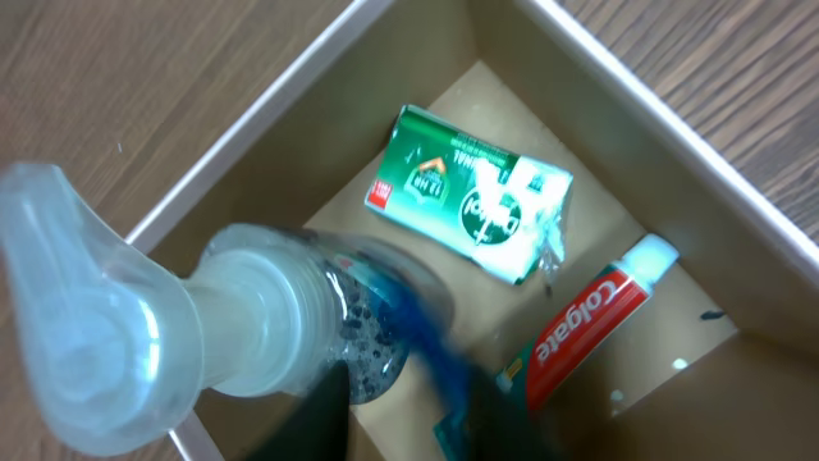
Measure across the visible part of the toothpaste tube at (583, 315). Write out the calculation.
True size ≈ 2.0 cm
Opposite edges: (571, 303), (606, 337)
Size in the image = √((606 - 571)² + (337 - 303)²) = 49 px
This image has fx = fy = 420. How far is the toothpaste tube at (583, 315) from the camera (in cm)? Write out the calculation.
Depth = focal length × true size / size in the image = 420 × 2.0 / 49 = 17.1 cm
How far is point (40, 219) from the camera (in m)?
0.08
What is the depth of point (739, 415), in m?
0.14
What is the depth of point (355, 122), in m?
0.19
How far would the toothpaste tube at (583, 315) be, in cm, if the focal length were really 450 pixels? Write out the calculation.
Depth = focal length × true size / size in the image = 450 × 2.0 / 49 = 18.4 cm
